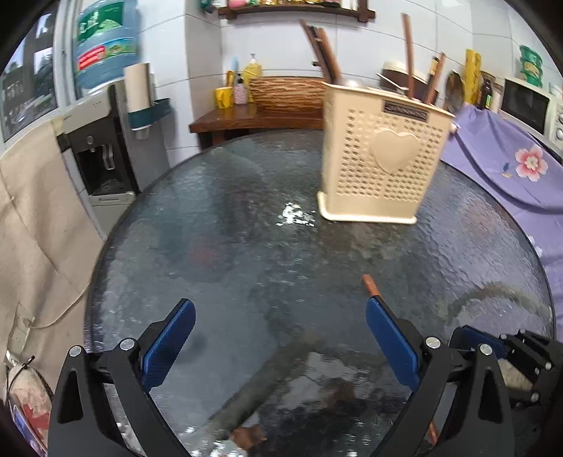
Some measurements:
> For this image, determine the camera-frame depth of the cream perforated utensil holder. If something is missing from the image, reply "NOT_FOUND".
Around 204 mm.
